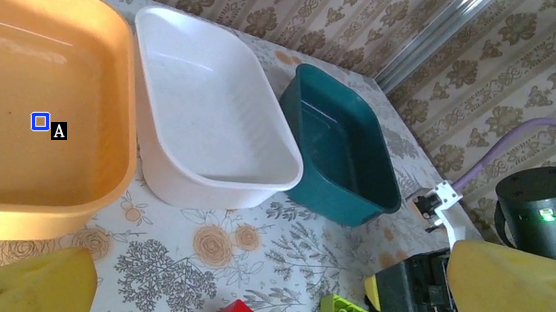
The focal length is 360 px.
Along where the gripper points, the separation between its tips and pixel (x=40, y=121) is two hundred eight millimetres.
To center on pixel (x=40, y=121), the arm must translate left.
